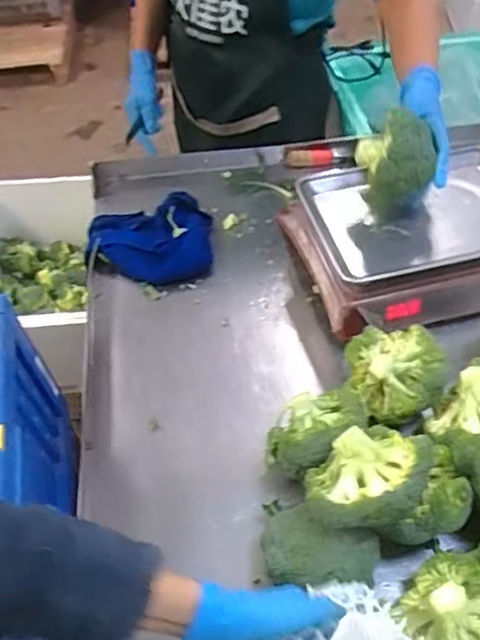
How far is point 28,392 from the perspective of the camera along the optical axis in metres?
0.71

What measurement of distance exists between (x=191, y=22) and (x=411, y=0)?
0.42 metres

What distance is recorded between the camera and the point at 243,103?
128.6cm

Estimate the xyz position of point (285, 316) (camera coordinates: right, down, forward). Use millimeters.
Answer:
(76, 3, 953)

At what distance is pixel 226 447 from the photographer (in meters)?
0.79

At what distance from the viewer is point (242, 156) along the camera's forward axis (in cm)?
122.4

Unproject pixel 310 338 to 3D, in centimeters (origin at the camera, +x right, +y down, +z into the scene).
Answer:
(11.3, 3.8, 92.6)

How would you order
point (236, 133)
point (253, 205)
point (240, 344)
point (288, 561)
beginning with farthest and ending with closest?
1. point (236, 133)
2. point (253, 205)
3. point (240, 344)
4. point (288, 561)

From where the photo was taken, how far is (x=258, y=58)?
1.24 metres

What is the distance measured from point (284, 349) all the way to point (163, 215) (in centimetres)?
32.4

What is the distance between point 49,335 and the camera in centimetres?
140.6

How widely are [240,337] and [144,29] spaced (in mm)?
797

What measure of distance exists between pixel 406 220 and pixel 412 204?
3.5 centimetres

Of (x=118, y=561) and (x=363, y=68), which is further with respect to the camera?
(x=363, y=68)

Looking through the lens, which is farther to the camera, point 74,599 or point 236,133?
point 236,133

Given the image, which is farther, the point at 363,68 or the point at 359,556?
the point at 363,68

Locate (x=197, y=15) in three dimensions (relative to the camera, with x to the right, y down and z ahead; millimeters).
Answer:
(-72, -530, 1218)

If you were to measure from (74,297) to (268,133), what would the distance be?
710 mm

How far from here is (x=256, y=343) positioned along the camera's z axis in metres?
0.90

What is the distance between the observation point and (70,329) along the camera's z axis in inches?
55.50

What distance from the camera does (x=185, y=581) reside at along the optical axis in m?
0.44

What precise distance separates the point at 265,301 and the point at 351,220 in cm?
17.9

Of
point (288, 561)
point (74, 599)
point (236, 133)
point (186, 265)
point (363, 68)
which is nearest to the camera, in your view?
point (74, 599)
